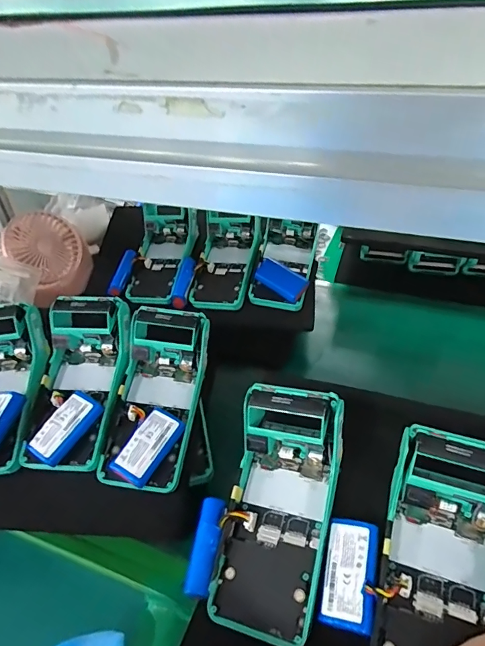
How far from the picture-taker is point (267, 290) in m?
0.578

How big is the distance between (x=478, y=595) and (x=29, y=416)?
40.0 centimetres

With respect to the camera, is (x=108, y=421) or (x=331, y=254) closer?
(x=108, y=421)

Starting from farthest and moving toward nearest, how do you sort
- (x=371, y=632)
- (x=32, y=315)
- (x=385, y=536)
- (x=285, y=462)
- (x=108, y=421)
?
(x=32, y=315), (x=108, y=421), (x=285, y=462), (x=385, y=536), (x=371, y=632)

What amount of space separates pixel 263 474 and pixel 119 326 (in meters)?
0.209

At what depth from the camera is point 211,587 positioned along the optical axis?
309mm

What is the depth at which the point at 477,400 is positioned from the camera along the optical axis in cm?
69.0

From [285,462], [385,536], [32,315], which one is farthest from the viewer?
[32,315]

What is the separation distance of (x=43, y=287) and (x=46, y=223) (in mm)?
97

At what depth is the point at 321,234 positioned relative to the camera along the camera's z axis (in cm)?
83.7

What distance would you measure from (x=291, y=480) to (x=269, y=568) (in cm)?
6.6

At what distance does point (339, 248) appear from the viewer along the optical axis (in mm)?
795

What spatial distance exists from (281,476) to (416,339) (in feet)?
1.348

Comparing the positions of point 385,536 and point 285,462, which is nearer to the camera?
point 385,536

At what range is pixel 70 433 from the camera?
0.388m

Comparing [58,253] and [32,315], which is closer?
[32,315]

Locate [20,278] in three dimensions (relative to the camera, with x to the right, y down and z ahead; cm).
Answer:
(-30.0, -6.0, 57.4)

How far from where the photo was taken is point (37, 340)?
0.459 meters

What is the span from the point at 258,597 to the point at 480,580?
6.00 inches

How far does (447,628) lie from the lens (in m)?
0.274

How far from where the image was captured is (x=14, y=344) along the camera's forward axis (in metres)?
0.445

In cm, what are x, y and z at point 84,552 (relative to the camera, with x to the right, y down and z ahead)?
(-15.1, 22.0, 40.6)

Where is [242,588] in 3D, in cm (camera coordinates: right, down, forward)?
(0.0, 19.4, 30.9)
